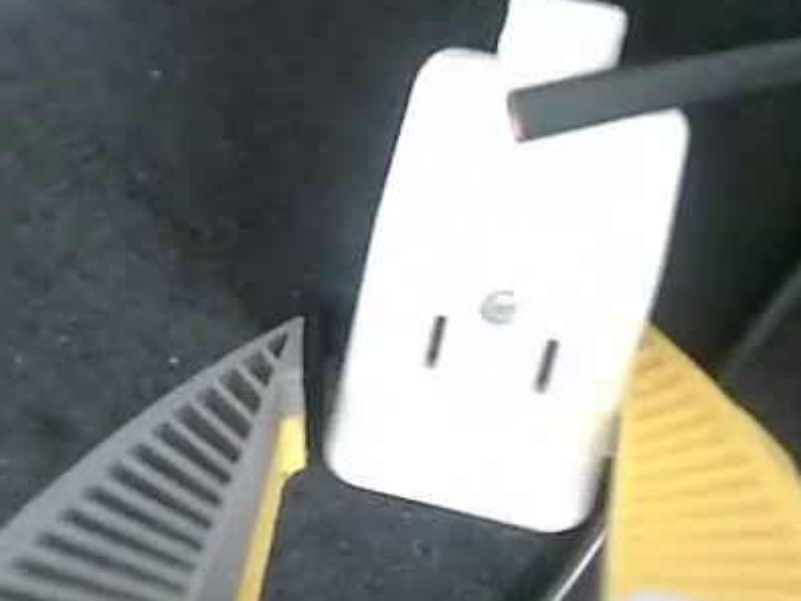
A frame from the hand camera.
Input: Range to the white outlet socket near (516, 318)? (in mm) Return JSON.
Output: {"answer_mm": 102}
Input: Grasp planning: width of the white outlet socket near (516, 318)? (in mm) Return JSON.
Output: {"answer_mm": 32}
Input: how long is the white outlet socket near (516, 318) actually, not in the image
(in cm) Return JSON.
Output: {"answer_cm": 5.9}
